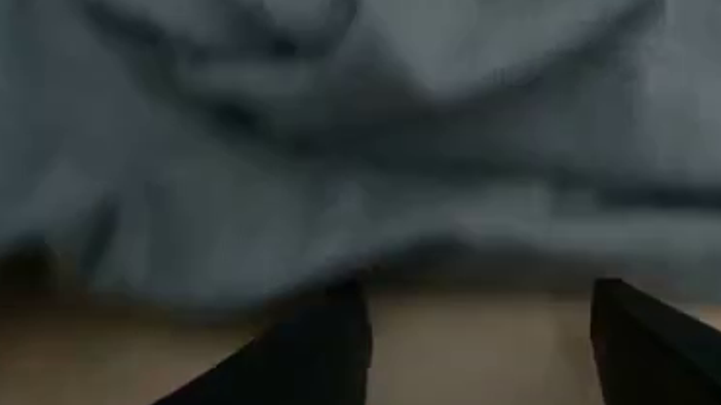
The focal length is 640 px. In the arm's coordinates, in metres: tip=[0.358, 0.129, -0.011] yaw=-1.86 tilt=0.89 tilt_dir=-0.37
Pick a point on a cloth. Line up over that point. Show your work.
Cloth: at (419, 53)
Where the gripper would land: (479, 303)
Gap right in the image ≈ -0.014 m
Gap up in the image ≈ 0.029 m
Image right, in the arm's axes = (cos(yaw), sin(yaw)) = (cos(-1.86), sin(-1.86)) = (-0.285, -0.958)
Image up, in the arm's axes = (-sin(yaw), cos(yaw)) = (0.958, -0.285)
Move = gap right × image right + gap up × image up = -0.014 × (-0.285, -0.958) + 0.029 × (0.958, -0.285) = (0.032, 0.005) m
Target = tip + move = (0.358, 0.129) + (0.032, 0.005) = (0.390, 0.134) m
Distance to move = √(0.032² + 0.005²) = 0.032 m
Lined up before moving (within 0.02 m)? 0.032 ≥ 0.02, so no
